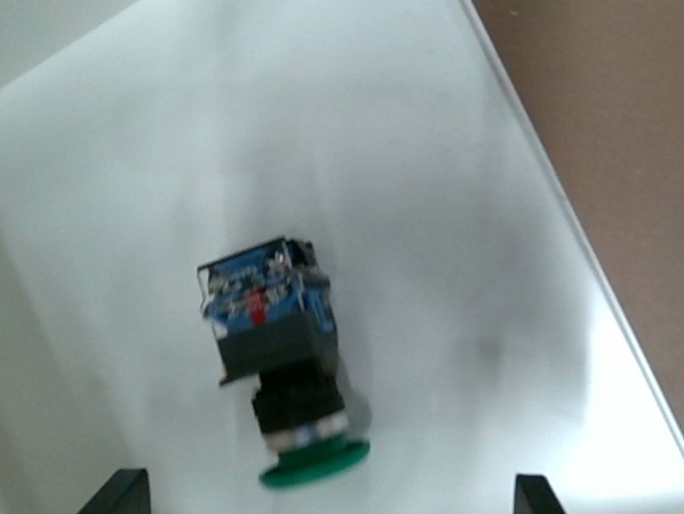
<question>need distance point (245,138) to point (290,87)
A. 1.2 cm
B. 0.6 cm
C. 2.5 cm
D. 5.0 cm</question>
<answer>C. 2.5 cm</answer>
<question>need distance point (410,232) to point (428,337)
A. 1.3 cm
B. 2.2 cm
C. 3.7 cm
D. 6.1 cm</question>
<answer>C. 3.7 cm</answer>
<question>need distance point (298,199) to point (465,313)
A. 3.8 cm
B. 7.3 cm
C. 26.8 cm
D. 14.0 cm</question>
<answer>B. 7.3 cm</answer>
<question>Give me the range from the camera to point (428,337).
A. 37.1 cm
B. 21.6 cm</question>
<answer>B. 21.6 cm</answer>
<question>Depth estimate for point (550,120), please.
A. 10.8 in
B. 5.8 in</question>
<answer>A. 10.8 in</answer>
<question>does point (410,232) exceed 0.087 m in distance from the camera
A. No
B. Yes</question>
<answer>B. Yes</answer>
